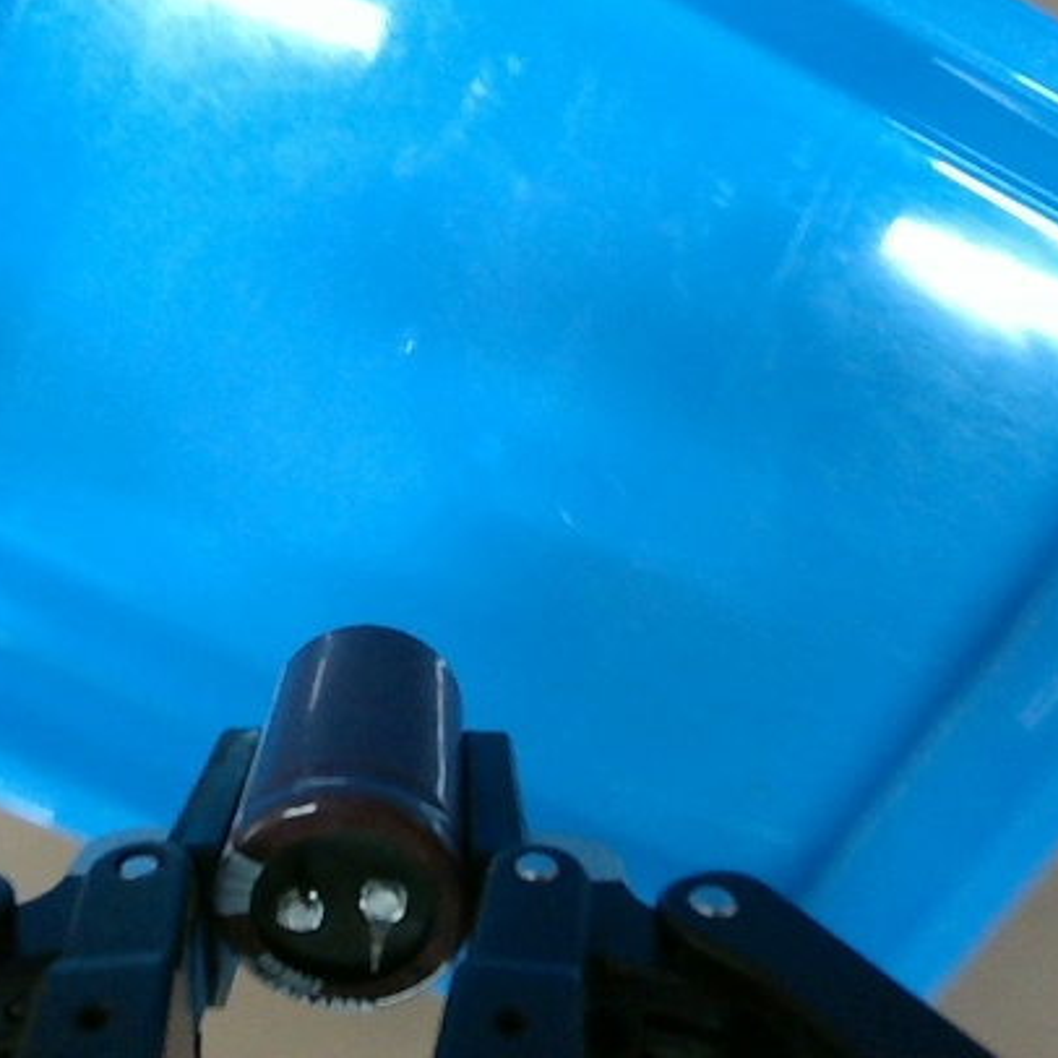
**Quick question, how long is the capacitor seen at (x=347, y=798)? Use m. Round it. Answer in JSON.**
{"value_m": 0.05}

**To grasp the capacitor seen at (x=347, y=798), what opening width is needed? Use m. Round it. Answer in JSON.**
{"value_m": 0.03}

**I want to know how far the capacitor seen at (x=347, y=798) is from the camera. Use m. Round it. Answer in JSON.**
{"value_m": 0.12}

